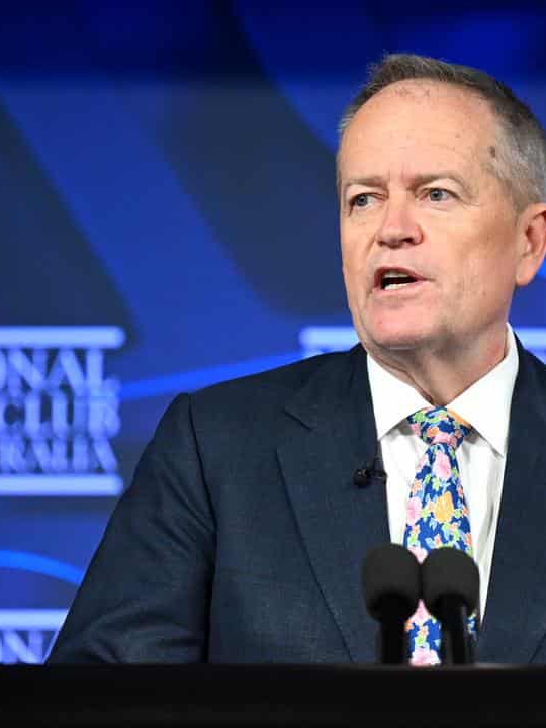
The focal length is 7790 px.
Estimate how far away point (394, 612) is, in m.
5.86
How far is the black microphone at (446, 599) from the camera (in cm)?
587.4
